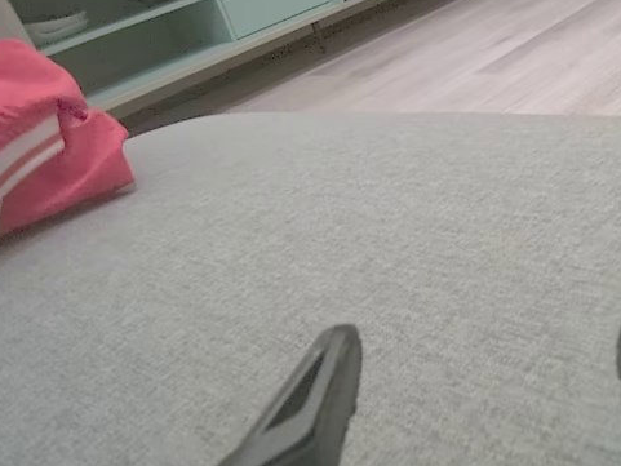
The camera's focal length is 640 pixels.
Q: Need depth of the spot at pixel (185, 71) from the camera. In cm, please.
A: ~205.7 cm
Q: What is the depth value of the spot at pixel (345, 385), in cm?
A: ~9.7 cm
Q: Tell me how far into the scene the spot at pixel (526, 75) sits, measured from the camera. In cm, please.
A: ~154.8 cm
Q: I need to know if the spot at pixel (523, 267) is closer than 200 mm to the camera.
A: yes
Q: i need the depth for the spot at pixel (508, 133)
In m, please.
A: ~0.269 m
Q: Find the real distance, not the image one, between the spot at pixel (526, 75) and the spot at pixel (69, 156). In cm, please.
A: ~140.3 cm
